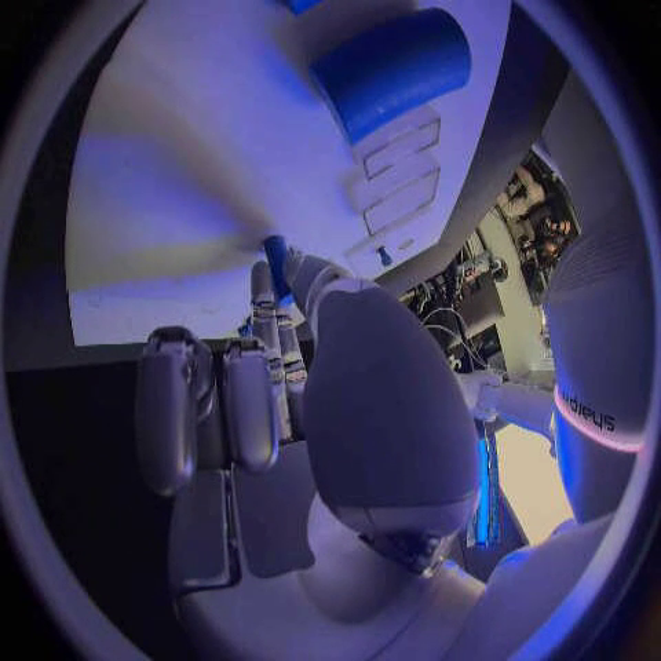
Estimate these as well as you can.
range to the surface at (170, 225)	7.5 centimetres.
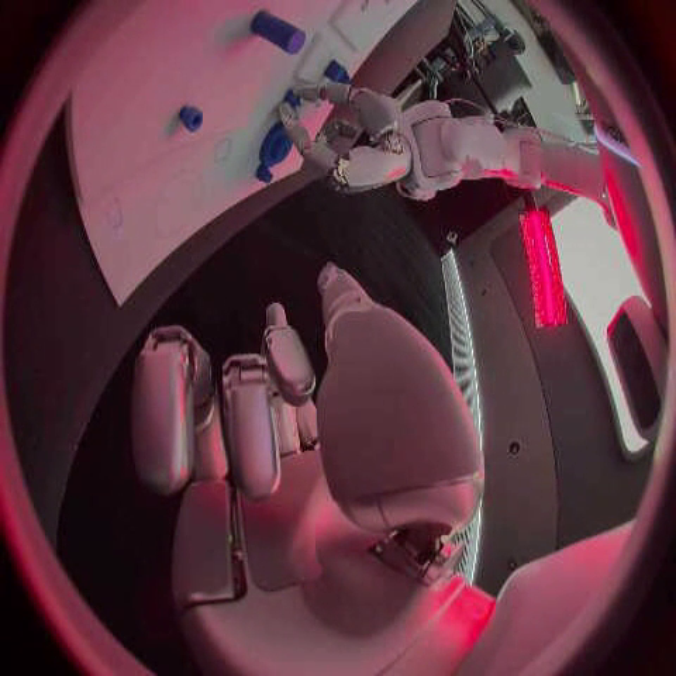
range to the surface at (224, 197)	20.1 centimetres.
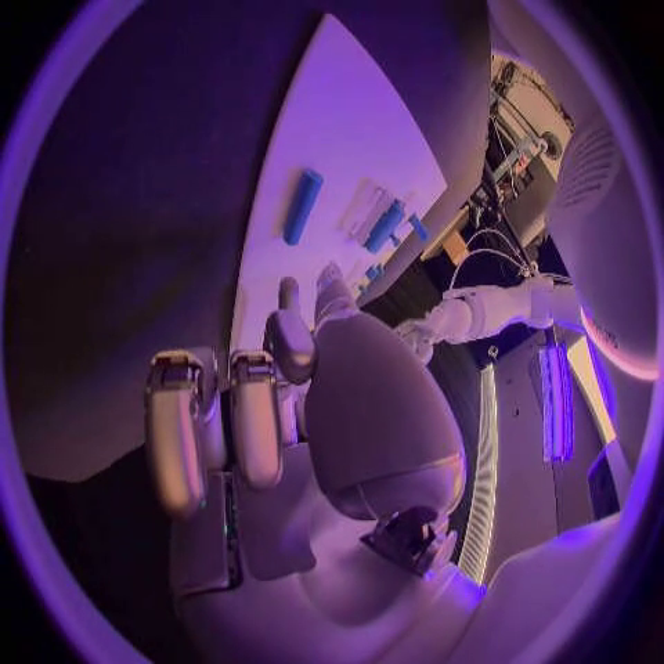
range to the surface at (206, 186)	7.9 centimetres.
